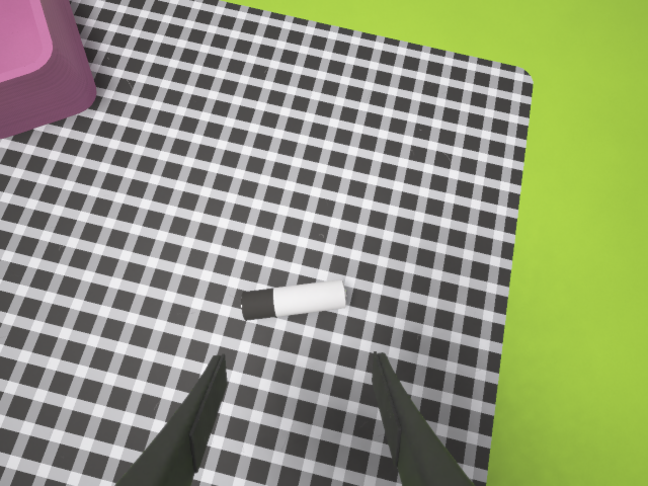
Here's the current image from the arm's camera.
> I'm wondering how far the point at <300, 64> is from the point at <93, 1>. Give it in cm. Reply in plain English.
The distance from the point at <93, 1> to the point at <300, 64> is 13.9 cm.
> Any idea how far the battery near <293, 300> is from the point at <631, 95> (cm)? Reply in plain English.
The straight-line distance between the battery near <293, 300> and the point at <631, 95> is 24.2 cm.
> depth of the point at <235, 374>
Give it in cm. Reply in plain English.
Looking through the camera, the point at <235, 374> is about 16.0 cm away.
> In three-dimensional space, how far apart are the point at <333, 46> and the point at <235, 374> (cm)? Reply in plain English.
The actual distance between the point at <333, 46> and the point at <235, 374> is close to 19.9 cm.
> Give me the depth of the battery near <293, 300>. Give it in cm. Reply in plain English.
In this image, the depth of the battery near <293, 300> is roughly 15.4 cm.
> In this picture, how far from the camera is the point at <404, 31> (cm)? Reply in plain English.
The point at <404, 31> lies at roughly 20.8 cm from the camera.
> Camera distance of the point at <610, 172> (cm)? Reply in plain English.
The point at <610, 172> has a depth from the camera of 19.0 cm.
